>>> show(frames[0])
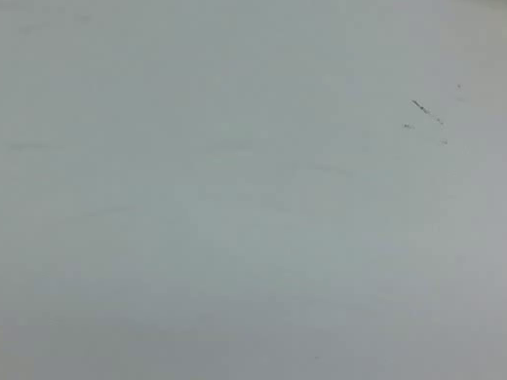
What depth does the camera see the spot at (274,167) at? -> 11.1 in or so.
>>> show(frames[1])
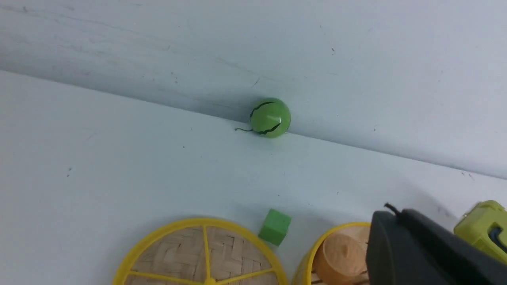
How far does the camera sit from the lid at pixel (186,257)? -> Somewhere near 18.5 in.
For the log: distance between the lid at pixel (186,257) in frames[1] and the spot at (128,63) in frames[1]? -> Straight line: 15.0 in.
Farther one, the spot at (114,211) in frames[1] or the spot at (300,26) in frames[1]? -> I'd go with the spot at (300,26) in frames[1].
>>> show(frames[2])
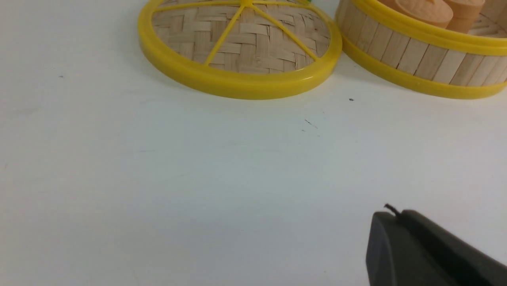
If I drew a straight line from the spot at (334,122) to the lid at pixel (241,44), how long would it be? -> It comes to 4.4 in.
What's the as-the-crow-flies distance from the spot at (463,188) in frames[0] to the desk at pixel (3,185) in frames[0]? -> Around 5.7 in.
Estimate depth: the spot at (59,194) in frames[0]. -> 10.2 in, roughly.
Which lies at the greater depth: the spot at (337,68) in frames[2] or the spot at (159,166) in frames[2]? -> I'd go with the spot at (337,68) in frames[2].
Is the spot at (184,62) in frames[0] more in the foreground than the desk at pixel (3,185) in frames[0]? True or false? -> false
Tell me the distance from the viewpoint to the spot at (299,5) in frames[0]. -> It's roughly 13.6 in from the lens.
